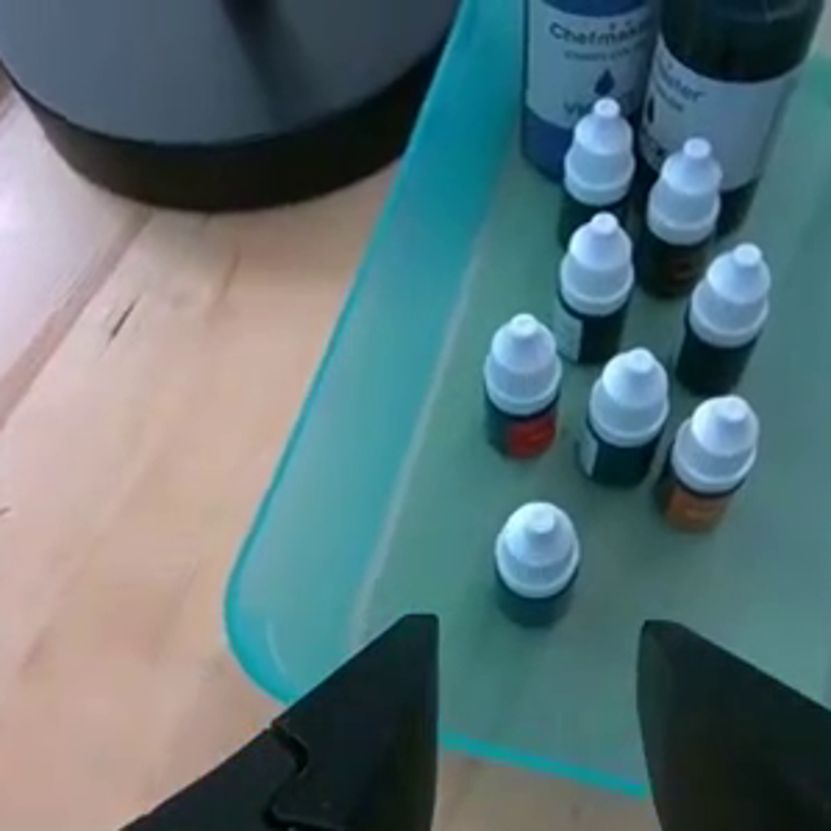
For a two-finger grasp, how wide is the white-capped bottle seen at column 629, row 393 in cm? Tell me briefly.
Something like 1.7 cm.
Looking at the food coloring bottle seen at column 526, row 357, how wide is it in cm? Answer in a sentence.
It measures about 1.8 cm.
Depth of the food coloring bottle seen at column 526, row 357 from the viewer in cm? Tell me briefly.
20.2 cm from the camera.
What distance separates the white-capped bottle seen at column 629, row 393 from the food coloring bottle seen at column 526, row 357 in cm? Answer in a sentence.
They're about 2.4 cm apart.
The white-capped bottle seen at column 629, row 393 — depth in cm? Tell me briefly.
Close to 20.1 cm.
